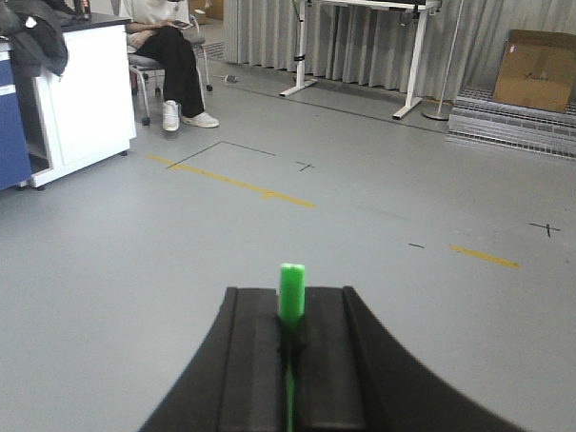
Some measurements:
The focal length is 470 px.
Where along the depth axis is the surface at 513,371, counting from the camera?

About 150 centimeters from the camera.

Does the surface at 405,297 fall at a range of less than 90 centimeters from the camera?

No

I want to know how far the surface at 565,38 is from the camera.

The depth is 304 centimeters.

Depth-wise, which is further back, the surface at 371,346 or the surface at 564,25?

Farther: the surface at 564,25

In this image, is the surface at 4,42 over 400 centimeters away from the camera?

No

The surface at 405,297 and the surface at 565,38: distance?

Around 237 centimeters.

